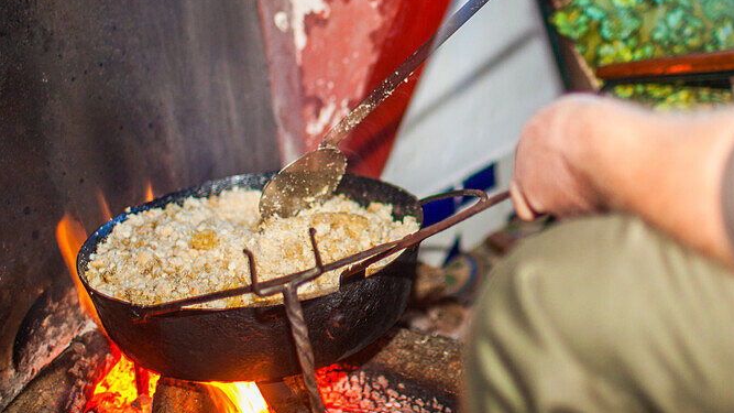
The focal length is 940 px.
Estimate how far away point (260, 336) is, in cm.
78.9
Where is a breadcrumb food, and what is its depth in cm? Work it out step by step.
Location: (223, 240)
Edges: (88, 264), (417, 225)
Size in the image = sqrt((417 - 88)**2 + (264 - 225)**2) = 331 px
Physical size ~ 32.5 cm
Depth = focal length * physical size / size in the image = 940 * 32.5 / 331 = 92.3 cm
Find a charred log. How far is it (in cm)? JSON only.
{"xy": [43, 406], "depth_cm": 93.9}
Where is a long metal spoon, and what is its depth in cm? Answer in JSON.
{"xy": [329, 156], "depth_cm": 101.9}
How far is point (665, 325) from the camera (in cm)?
54.2
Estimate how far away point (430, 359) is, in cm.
107.1
